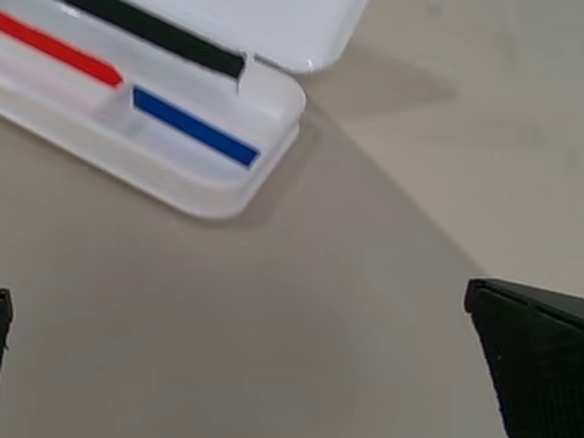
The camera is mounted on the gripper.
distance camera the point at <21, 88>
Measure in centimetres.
Maybe 22.2 cm.
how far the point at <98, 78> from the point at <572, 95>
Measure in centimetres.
Estimated: 25.6 cm.
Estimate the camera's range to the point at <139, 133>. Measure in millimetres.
Around 251 mm.
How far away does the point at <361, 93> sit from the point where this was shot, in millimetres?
Roughly 321 mm.
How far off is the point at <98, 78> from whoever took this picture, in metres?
The point at <98, 78> sits about 0.262 m away.
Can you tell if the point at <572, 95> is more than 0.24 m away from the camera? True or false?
true
